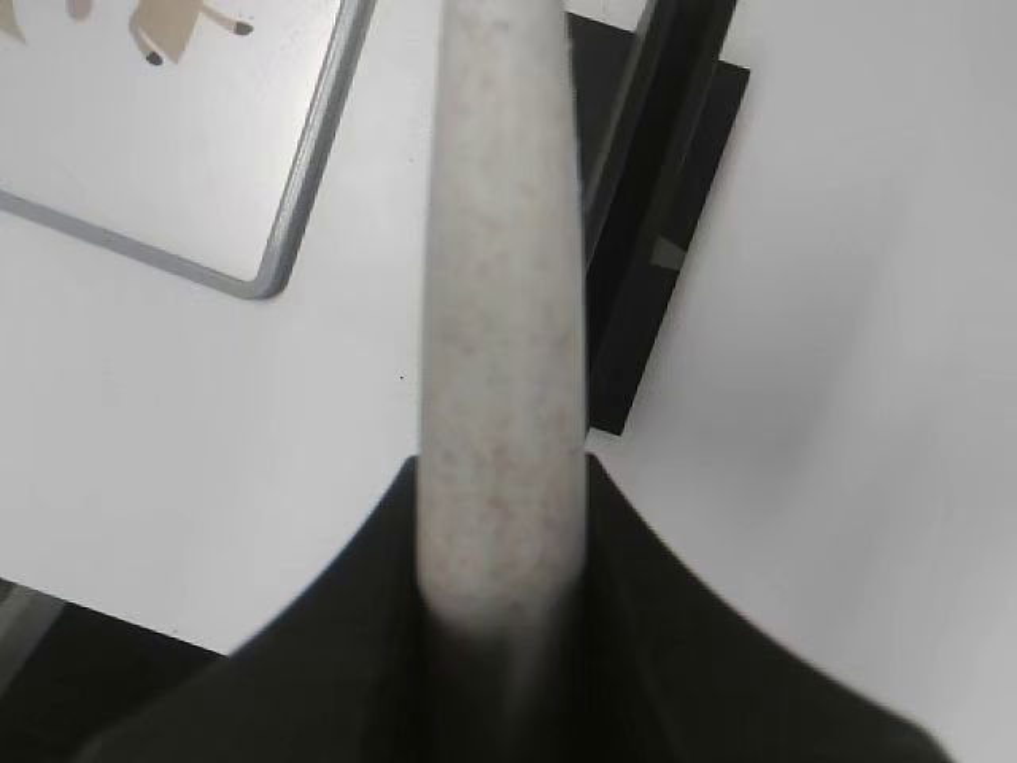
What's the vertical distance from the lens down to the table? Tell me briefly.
The camera is 33.1 cm above the table.
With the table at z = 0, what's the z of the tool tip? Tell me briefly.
The tool tip's height over the table is 21.7 cm.
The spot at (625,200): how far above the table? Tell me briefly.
Measured up from the table, the spot at (625,200) is at 12.6 cm.
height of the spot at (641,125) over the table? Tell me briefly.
The spot at (641,125) is 12.5 cm above the table.
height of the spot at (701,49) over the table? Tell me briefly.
Relative to the table, the height of the spot at (701,49) is 12.4 cm.
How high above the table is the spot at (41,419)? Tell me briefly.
Relative to the table, the height of the spot at (41,419) is 0.0 cm.
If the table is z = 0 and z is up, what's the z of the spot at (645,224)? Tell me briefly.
The spot at (645,224) is 12.5 cm above the table.
